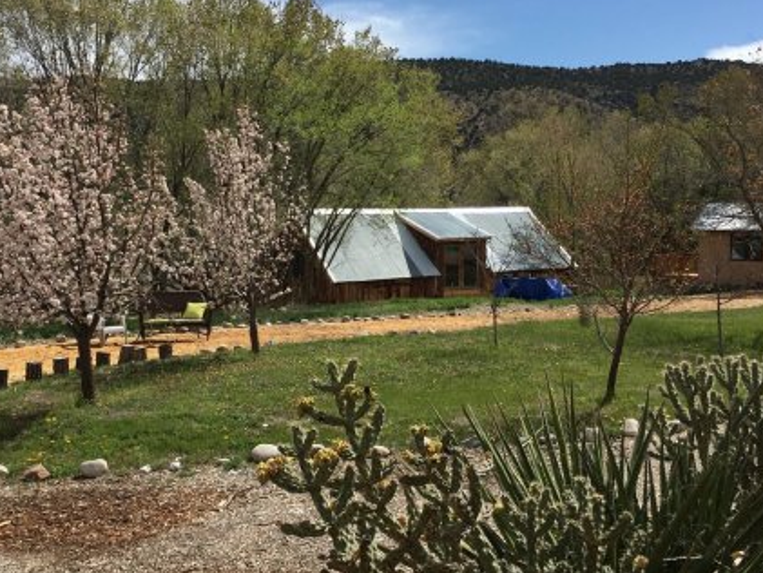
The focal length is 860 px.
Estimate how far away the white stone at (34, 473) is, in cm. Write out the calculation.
Edges: (22, 475), (51, 475)
Physical size ≈ 36.1 cm
Apparent size = 51 − 22 = 29 px
Distance = focal length × physical size ÷ apparent size = 860 × 36.1 ÷ 29 = 1070.6 cm
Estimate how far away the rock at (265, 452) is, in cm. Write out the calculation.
Edges: (250, 456), (278, 446)
Physical size ≈ 38.4 cm
Apparent size = √((278 − 250)² + (456 − 446)²) = 30 px
Distance = focal length × physical size ÷ apparent size = 860 × 38.4 ÷ 30 = 1100.8 cm
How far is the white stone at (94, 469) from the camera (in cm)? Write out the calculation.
Edges: (78, 471), (109, 466)
Physical size ≈ 38.5 cm
Apparent size = √((109 − 78)² + (471 − 466)²) = 31 px
Distance = focal length × physical size ÷ apparent size = 860 × 38.5 ÷ 31 = 1068.1 cm
